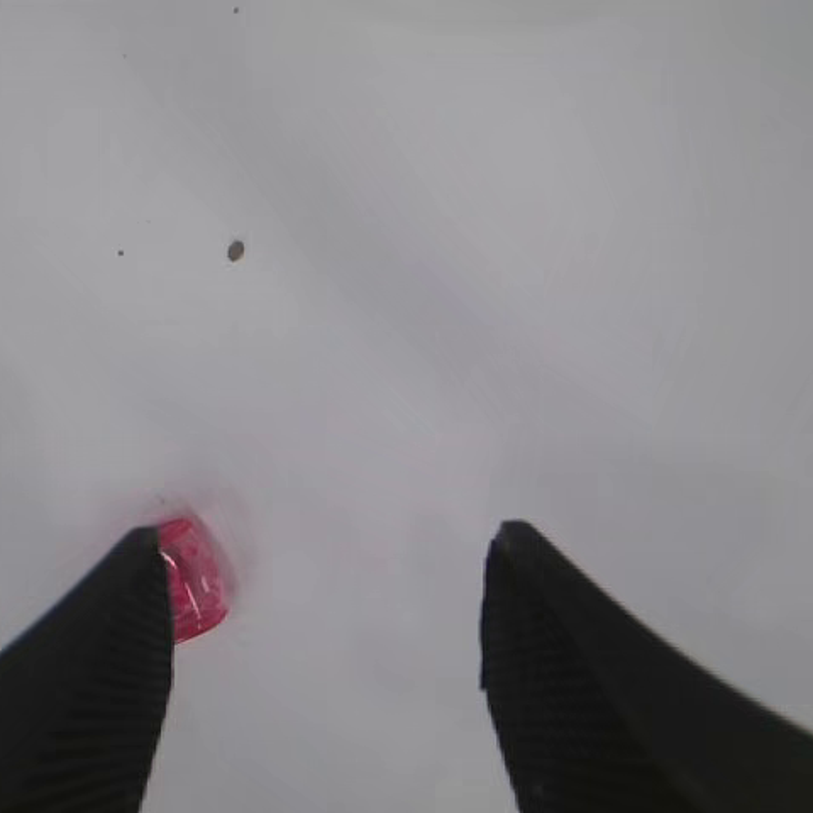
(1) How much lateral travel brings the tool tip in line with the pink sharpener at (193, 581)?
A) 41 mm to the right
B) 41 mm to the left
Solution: B)
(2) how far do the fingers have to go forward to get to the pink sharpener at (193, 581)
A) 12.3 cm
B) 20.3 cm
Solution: A)
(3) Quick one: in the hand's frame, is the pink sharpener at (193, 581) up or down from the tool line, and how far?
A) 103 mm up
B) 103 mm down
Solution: B)
